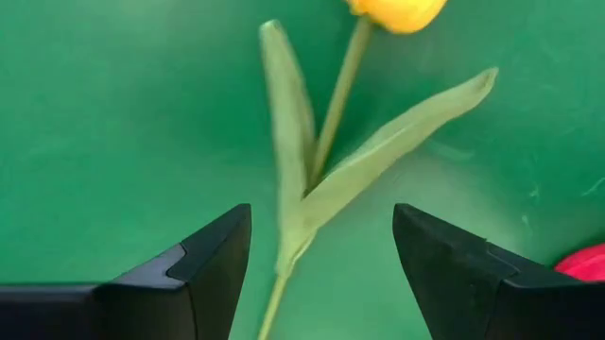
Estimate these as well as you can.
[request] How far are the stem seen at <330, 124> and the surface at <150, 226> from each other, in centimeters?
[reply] ~9.3 centimeters
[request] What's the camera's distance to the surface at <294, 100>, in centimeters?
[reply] ~10.9 centimeters
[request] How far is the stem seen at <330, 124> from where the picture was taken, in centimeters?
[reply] ~11.5 centimeters
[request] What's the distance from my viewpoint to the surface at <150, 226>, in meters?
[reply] ~0.139 meters
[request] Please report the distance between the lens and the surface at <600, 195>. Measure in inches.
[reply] ~5.0 inches
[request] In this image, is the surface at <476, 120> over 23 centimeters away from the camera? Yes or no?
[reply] no
